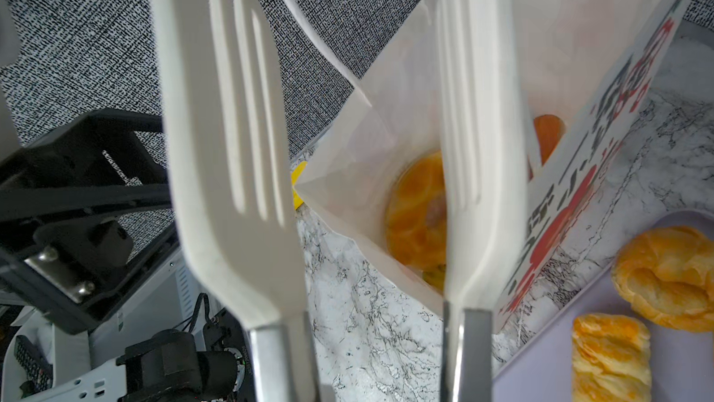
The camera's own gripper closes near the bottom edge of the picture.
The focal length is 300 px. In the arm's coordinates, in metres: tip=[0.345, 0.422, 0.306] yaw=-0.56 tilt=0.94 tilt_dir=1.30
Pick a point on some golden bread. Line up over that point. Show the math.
Golden bread: at (675, 272)
Where the gripper would land: (390, 394)
Error right in the image ≈ 0.175 m
Error up in the image ≈ 0.078 m
Image right, in the arm's axes = (cos(yaw), sin(yaw)) = (cos(-0.56), sin(-0.56)) = (0.847, -0.531)
Image up, in the arm's axes = (-sin(yaw), cos(yaw)) = (0.531, 0.847)
Move = error right · image right + error up · image up = 0.175 · (0.847, -0.531) + 0.078 · (0.531, 0.847) = (0.190, -0.027) m
Target = tip + move = (0.345, 0.422) + (0.190, -0.027) = (0.535, 0.395) m
Length of the move = √(0.190² + (-0.027)²) = 0.192 m
Lined up before moving (within 0.02 m)? 0.192 ≥ 0.02, so no
